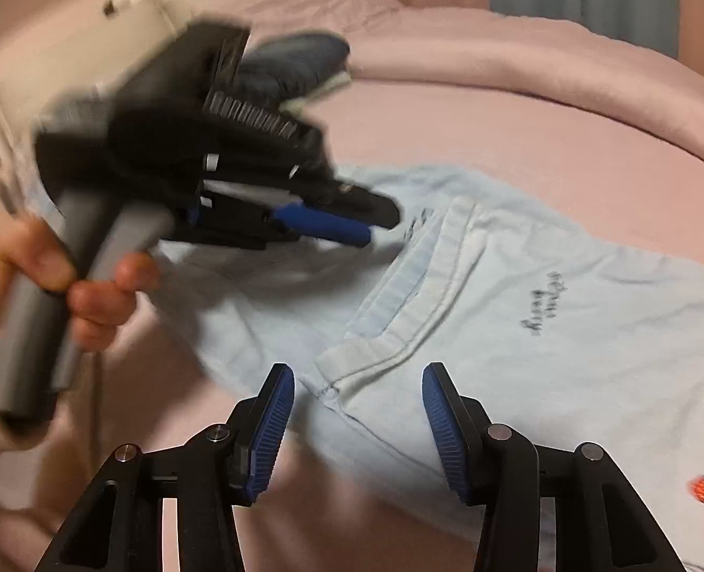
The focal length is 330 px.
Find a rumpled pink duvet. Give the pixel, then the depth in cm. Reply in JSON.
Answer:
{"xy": [548, 82], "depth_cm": 34.2}

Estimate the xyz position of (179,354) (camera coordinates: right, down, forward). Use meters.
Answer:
(-0.119, 0.047, 0.202)

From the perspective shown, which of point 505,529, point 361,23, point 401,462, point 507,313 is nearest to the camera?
point 505,529

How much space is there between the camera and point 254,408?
0.096 metres

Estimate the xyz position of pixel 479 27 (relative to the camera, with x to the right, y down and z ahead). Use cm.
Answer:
(33.3, -69.1, 62.3)

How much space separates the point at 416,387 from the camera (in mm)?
151

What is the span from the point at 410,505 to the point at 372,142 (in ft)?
1.160

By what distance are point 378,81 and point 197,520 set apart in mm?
635

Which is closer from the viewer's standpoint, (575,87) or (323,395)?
(323,395)

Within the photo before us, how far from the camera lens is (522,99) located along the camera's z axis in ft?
1.255

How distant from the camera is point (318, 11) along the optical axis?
29.72 inches

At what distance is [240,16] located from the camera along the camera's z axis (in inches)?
26.22

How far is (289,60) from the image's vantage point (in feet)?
1.532

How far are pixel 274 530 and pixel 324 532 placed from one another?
2.6 cm

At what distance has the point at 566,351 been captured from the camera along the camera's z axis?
0.459 feet

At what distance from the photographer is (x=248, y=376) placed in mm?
168

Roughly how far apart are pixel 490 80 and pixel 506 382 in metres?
0.464
